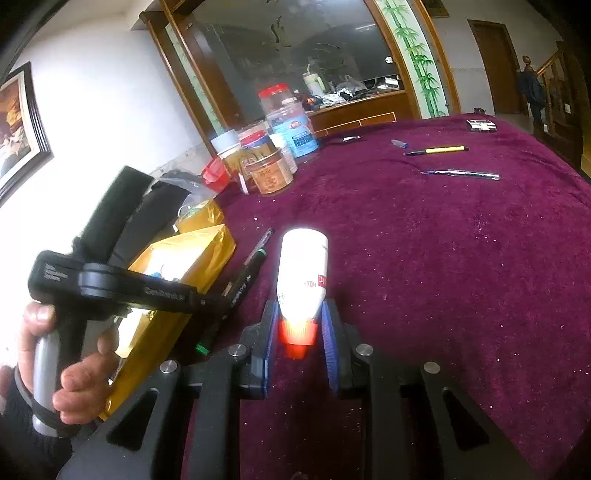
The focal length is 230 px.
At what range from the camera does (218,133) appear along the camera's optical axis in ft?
5.337

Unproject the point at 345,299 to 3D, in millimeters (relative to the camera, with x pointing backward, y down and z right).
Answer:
(-193, 44, 43)

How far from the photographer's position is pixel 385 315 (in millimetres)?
164

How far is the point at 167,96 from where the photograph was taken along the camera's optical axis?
4.527 ft

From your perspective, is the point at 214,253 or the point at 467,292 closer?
the point at 467,292

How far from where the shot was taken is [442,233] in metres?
0.201

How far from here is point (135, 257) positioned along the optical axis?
105.0 centimetres

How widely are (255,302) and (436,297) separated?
0.175 meters

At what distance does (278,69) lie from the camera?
1.217 meters

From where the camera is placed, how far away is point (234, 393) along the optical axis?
61mm

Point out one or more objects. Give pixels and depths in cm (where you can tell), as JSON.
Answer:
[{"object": "red cap", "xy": [298, 333], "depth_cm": 10.5}, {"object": "small box", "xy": [480, 125]}]

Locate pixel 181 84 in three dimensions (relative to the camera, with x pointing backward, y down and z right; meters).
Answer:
(-1.276, -1.314, -0.911)

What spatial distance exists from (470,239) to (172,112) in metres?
2.125

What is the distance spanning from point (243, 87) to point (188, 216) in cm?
148.8

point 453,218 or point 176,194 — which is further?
point 176,194

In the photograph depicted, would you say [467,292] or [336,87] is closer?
[467,292]

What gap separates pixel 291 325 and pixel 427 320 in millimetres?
107

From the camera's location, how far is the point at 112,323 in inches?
4.55
